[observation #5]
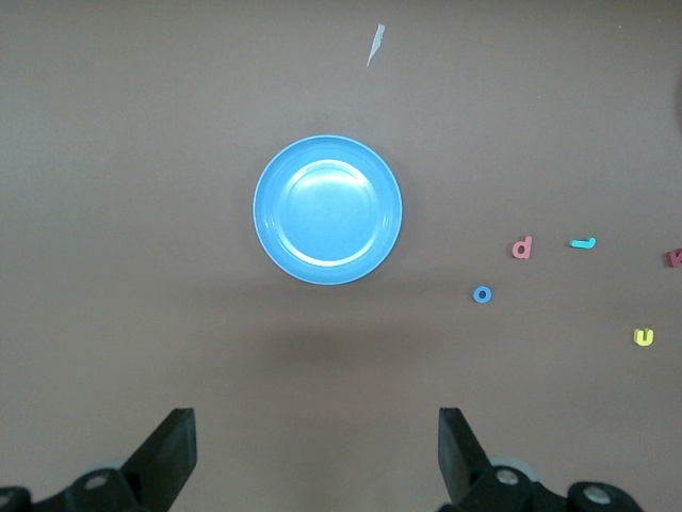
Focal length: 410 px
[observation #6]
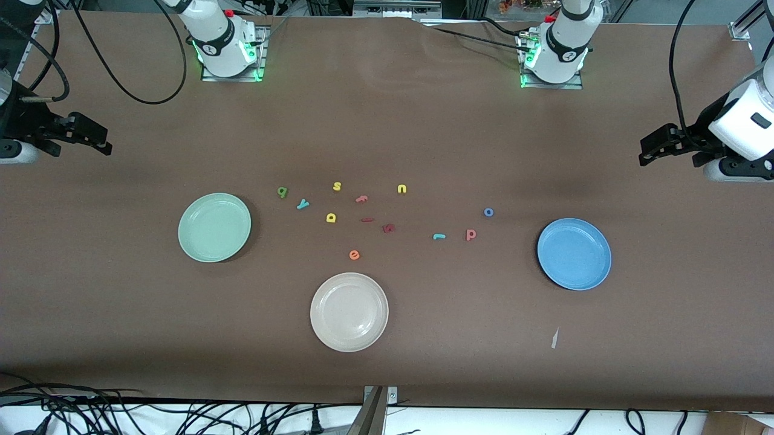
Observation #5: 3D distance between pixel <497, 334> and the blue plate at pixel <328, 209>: 30.4 cm
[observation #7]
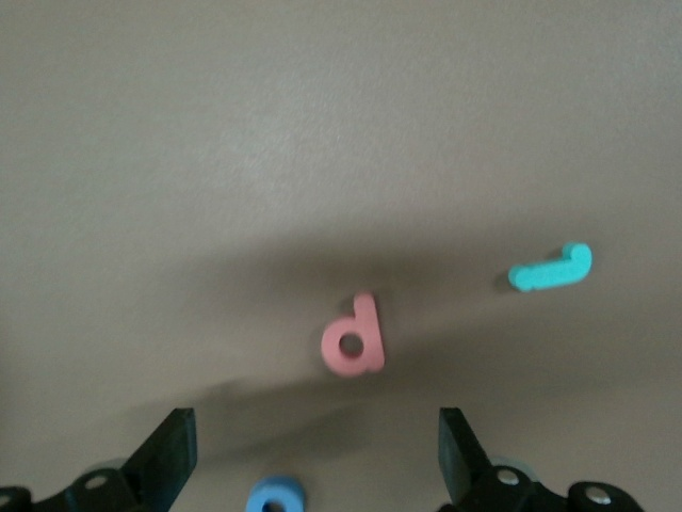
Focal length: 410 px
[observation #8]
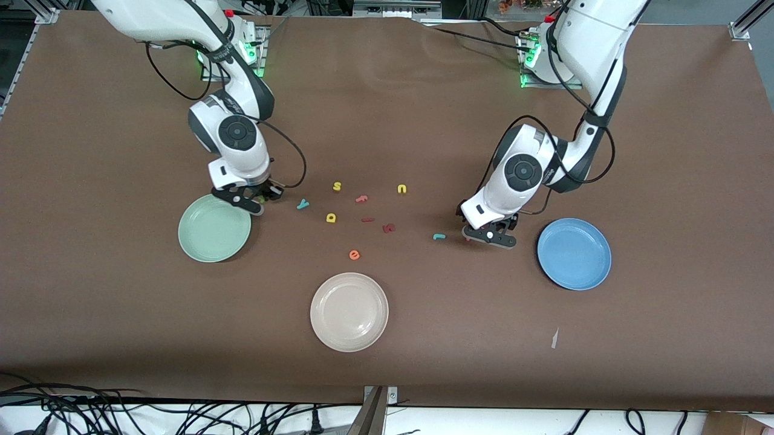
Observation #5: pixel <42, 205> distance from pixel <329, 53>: 44.6 cm
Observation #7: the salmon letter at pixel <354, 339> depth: 17.8 cm
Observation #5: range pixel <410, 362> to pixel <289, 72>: 43.7 cm
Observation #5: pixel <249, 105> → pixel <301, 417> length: 45.2 cm
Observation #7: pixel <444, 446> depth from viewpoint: 14.0 cm
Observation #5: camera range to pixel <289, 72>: 54.3 cm
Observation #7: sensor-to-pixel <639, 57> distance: 16.7 cm
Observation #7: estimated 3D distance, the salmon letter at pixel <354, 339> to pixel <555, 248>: 9.5 cm
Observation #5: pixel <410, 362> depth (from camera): 60.6 cm
